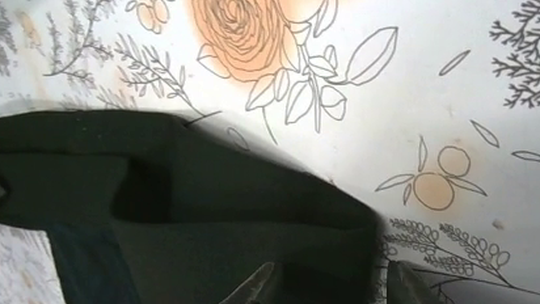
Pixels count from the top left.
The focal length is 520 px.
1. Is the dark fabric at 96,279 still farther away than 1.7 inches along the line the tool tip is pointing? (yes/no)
yes
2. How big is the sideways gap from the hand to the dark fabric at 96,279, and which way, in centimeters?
left: 14.8 centimeters
